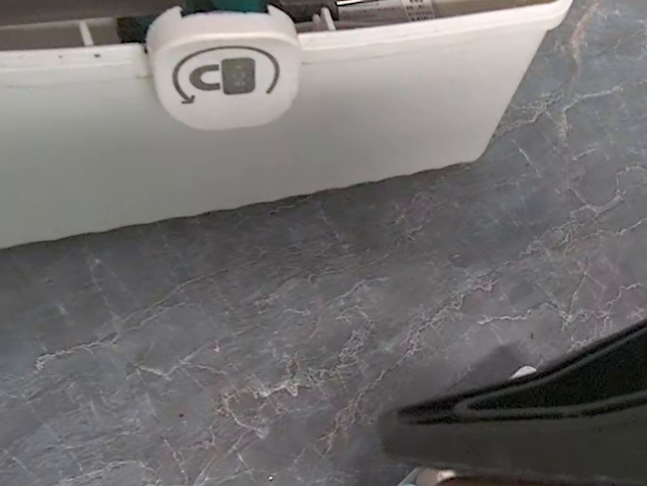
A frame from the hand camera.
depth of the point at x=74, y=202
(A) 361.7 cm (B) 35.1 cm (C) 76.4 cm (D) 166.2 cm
(B)
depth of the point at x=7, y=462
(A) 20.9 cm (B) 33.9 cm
(B)
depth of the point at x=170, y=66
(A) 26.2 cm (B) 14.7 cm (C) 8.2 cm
(A)
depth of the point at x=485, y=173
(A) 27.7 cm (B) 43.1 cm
(B)
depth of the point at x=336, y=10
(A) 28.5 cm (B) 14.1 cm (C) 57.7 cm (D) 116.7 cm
(A)
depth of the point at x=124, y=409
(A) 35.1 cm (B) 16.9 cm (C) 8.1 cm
(A)
